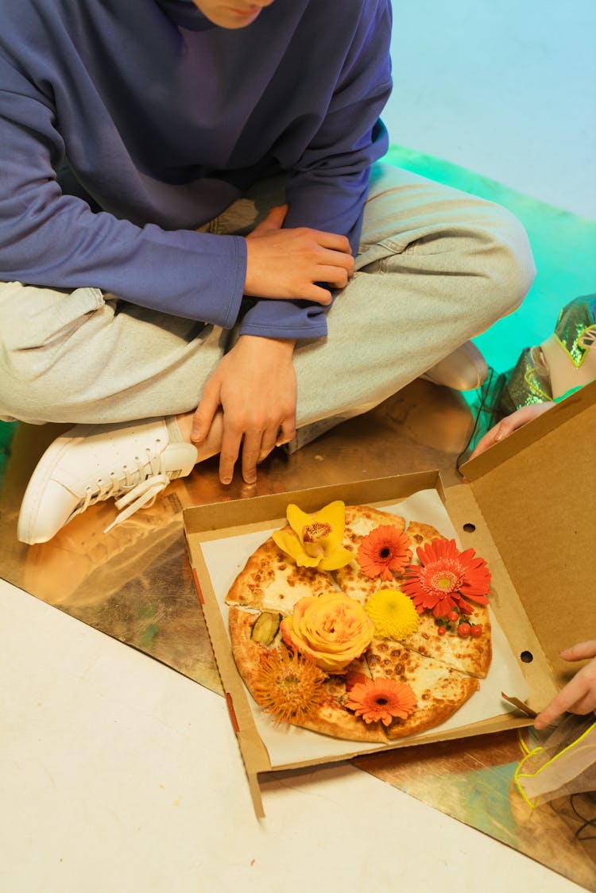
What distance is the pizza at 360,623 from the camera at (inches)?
Roughly 56.5 inches.
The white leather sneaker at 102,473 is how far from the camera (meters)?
Roughly 1.573 meters.
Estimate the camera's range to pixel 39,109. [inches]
Roughly 55.3 inches.
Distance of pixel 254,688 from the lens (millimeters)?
Roughly 1428 millimeters.
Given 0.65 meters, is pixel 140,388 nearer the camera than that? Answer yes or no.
No.
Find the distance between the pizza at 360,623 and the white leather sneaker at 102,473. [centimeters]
Roughly 37.5 centimeters.
